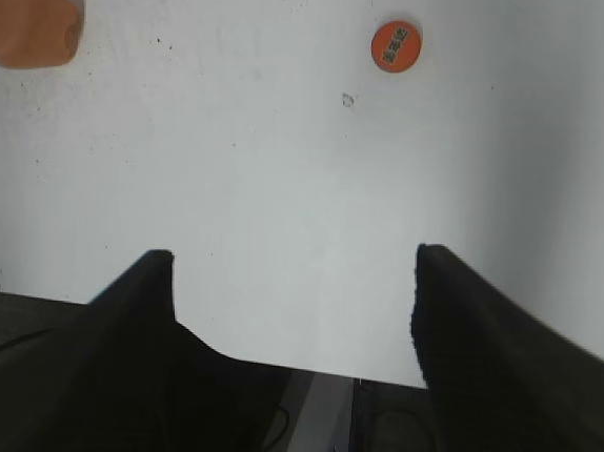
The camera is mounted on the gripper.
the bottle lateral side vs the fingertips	Left
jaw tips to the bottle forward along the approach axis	221 mm
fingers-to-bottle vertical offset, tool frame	Up by 31 mm
